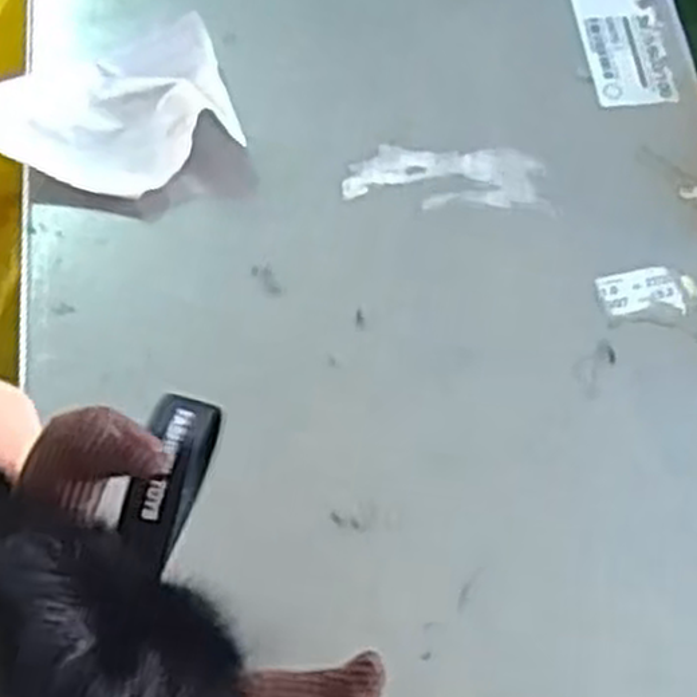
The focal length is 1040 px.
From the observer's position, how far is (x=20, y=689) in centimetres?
16.8

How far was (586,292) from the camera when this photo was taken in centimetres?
33.3

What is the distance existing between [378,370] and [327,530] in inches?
2.10

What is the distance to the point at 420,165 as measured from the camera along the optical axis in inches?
13.92

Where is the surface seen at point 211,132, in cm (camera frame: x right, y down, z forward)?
(-4.6, -7.4, 35.8)

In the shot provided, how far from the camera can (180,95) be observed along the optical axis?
347mm

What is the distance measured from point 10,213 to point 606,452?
313mm

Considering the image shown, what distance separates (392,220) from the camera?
13.61 inches

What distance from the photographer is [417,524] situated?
0.30 metres

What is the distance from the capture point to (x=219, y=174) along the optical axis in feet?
1.18

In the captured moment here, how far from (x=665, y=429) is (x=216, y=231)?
158 mm

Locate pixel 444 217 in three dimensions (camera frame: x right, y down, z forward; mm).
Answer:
(33, -44, 346)

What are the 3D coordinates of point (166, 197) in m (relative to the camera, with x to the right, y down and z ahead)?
(-0.059, -0.051, 0.354)

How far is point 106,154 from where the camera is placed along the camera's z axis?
13.75 inches

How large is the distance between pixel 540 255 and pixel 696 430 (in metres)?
0.08

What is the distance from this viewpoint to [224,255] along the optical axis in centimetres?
33.9
